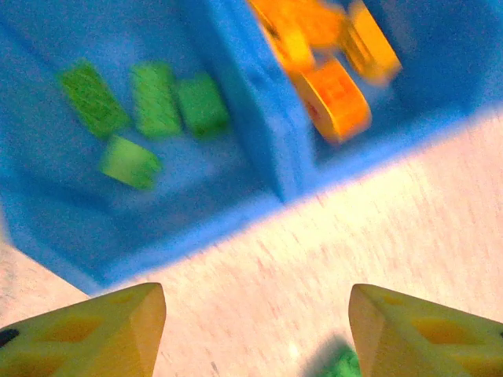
How big is the sideways gap from the hand to the green lego seen at <205, 114>, and which way? (Unit: metres) left by 0.041 m
Should the TCP slide left or right to align with the small green plastic brick seen at <102, 114>? left
How far is the green lego seen at <205, 114> displaced vertically from the end effector's aim, in the end effector frame? (Unit: metres) up by 0.014 m
How far is the small green plastic brick seen at <102, 114> beyond where the jaws currently end, along the gripper axis? (Unit: metres) approximately 0.187 m
How far off is the green lego seen at <205, 114> from whoever took this picture? (Unit: metres) approximately 0.245 m
